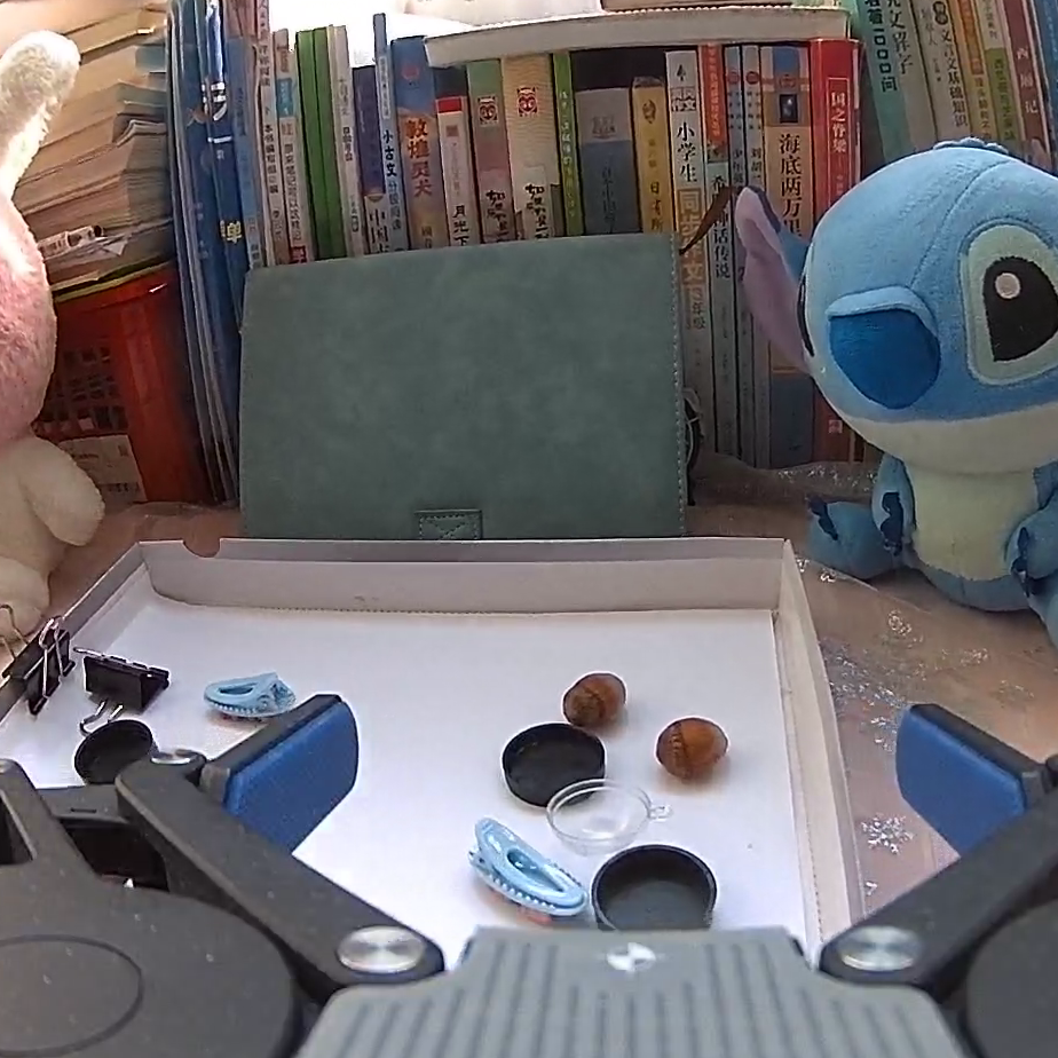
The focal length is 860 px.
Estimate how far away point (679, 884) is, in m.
0.218
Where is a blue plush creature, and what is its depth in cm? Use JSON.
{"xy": [972, 315], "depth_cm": 26.2}
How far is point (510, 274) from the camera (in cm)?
37.7
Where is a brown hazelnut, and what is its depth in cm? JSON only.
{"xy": [692, 743], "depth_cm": 26.1}
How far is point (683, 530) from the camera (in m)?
0.371
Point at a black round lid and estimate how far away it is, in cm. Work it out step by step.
Position in the image: (552, 753)
Edges: (506, 782), (595, 737)
Size in the image = √((595 − 506)² + (782 − 737)²) = 100 px
Physical size ≈ 3.3 cm
Distance from the camera = focal length × physical size / size in the image = 860 × 3.3 / 100 = 28.4 cm
